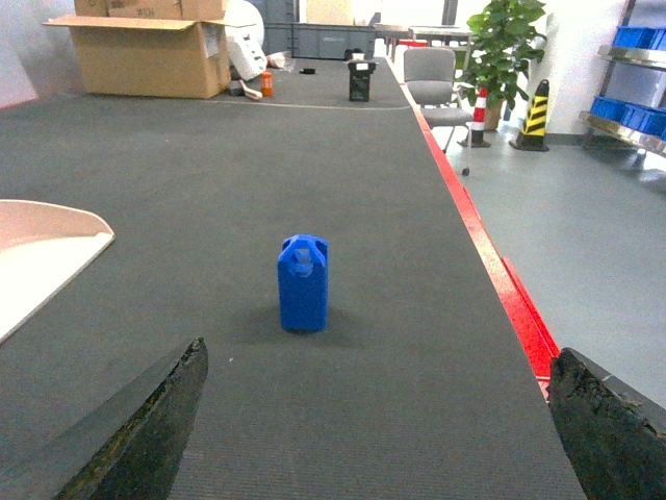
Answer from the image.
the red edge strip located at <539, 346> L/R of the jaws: right
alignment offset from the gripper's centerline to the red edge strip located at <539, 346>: right by 18.7 cm and down by 21.5 cm
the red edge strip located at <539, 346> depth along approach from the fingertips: 24.3 cm
